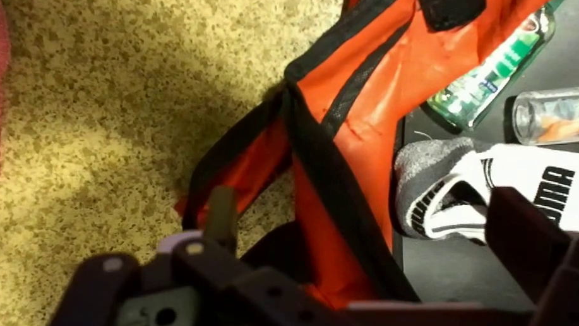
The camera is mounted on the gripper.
Operator: For the counter at pixel (122, 85) and the bag at pixel (420, 79), how much farther from the camera is the first?
Robot: 4.4 cm
Operator: For the sock at pixel (526, 170) and the point at (316, 157), how much farther from the camera is the first?
Robot: 6.2 cm
Operator: For the point at (109, 26) and the point at (577, 296), how much farther from the camera is the first?
Robot: 23.6 cm
Operator: Where along the depth axis is the point at (136, 107), counting from the camera?
Robot: 33.5 cm
Operator: Please report the distance between the lens and the point at (29, 64).
Robot: 33.3 cm
Operator: From the camera, how far is the point at (417, 258)?
Robot: 34.1 cm
